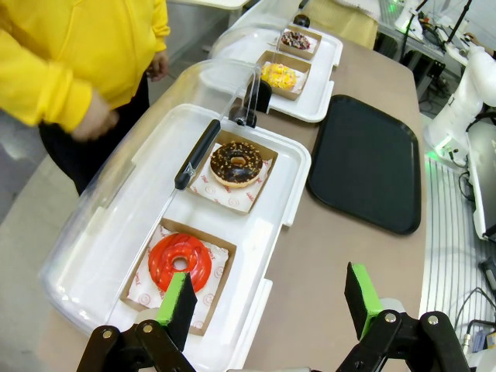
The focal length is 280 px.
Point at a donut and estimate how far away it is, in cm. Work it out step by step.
Position in the image: (176, 246)
Opposite edges: (148, 261), (211, 263)
Span in the image = √((211 − 148)² + (263 − 261)²) = 63 px
Actual span ≈ 9.1 cm
Distance from the camera = focal length × actual span ÷ span in the image = 280 × 9.1 ÷ 63 = 40.4 cm
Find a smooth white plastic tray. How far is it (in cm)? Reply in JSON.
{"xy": [308, 108], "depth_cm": 63.3}
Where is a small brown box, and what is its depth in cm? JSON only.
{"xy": [298, 65], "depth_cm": 70.0}
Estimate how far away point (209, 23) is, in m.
2.034
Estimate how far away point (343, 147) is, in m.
0.594
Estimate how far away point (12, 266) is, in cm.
105.1
